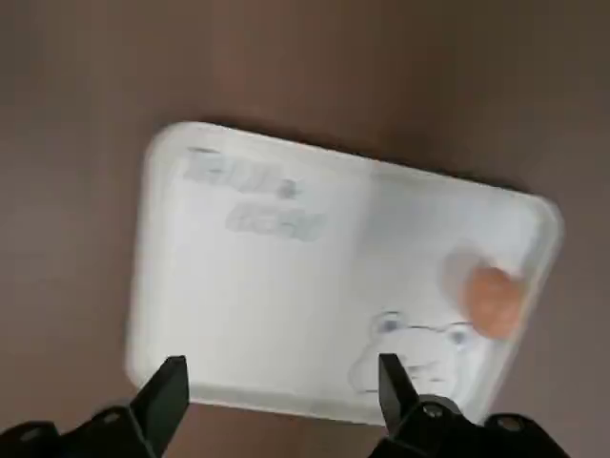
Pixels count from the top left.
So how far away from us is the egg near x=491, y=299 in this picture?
277 millimeters
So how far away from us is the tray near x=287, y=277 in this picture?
290 millimeters
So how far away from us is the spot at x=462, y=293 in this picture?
305 millimeters
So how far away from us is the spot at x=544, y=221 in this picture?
290 millimeters
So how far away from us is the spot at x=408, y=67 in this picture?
256 millimeters
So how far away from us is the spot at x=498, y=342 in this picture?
320 millimeters
